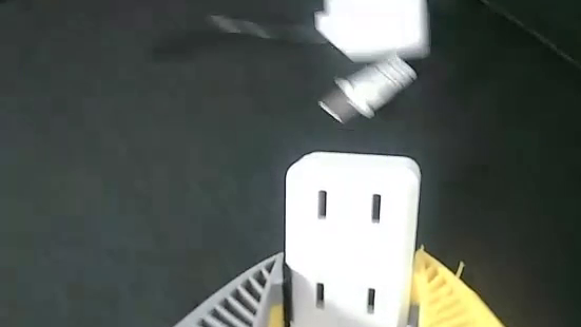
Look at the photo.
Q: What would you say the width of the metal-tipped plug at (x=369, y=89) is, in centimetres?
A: The true width of the metal-tipped plug at (x=369, y=89) is 2.7 cm.
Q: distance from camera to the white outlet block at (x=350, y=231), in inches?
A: Measured from the camera, the white outlet block at (x=350, y=231) is 4.8 in away.
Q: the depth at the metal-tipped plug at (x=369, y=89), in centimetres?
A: In camera coordinates, the metal-tipped plug at (x=369, y=89) has a depth of 29.3 cm.
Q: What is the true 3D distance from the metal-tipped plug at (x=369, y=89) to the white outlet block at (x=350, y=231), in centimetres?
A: distance from the metal-tipped plug at (x=369, y=89) to the white outlet block at (x=350, y=231) is roughly 18.7 cm
